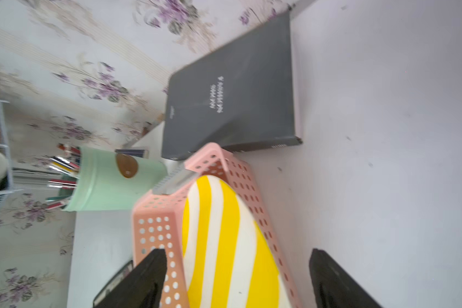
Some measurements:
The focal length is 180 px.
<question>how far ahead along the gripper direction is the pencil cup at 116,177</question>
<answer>Roughly 21.2 cm ahead of the tips.</answer>
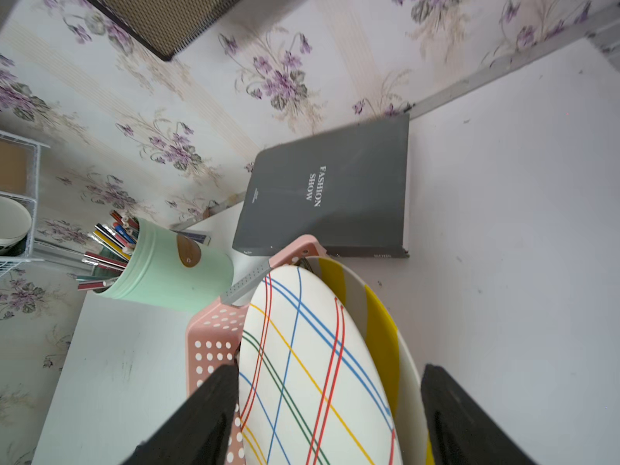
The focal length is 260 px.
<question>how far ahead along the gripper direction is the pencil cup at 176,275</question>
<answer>Roughly 24.1 cm ahead of the tips.</answer>
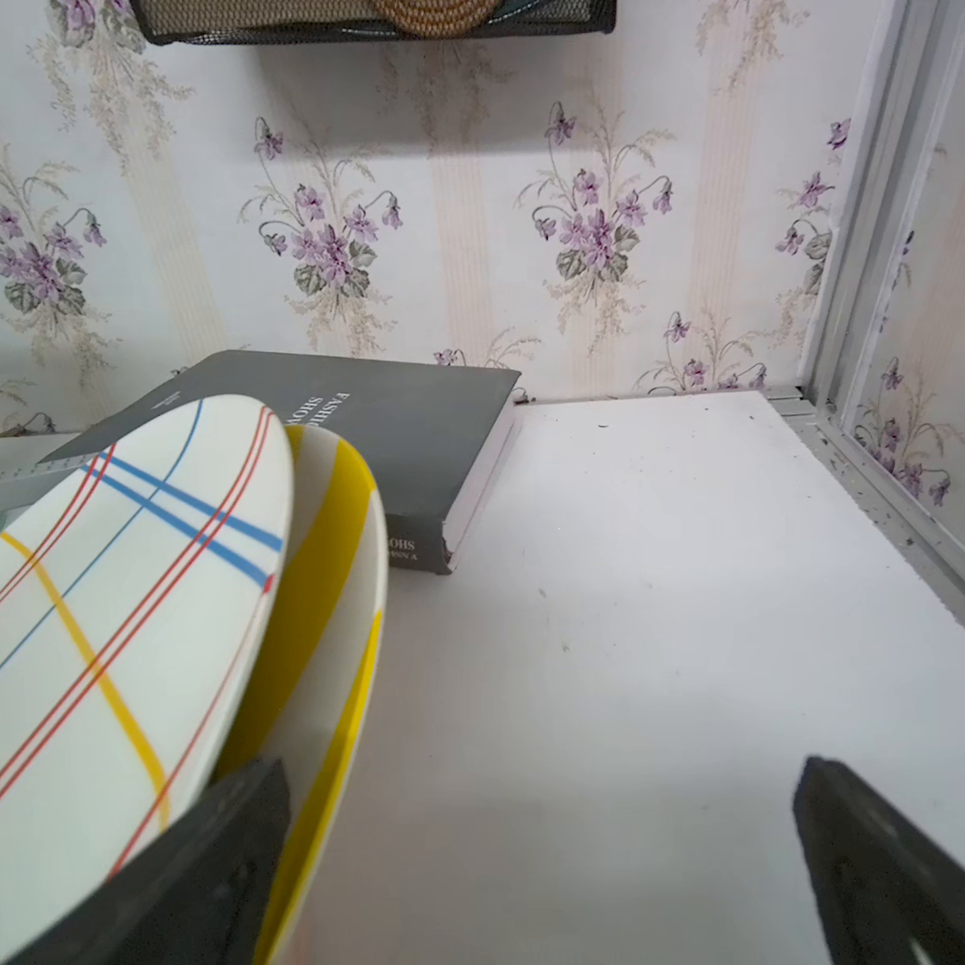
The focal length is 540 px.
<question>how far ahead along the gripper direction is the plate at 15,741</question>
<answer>Roughly 3.5 cm ahead of the tips.</answer>
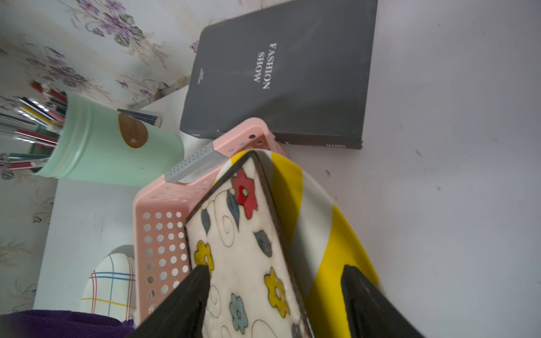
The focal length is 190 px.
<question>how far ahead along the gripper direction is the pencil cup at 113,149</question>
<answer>Roughly 17.6 cm ahead of the tips.</answer>
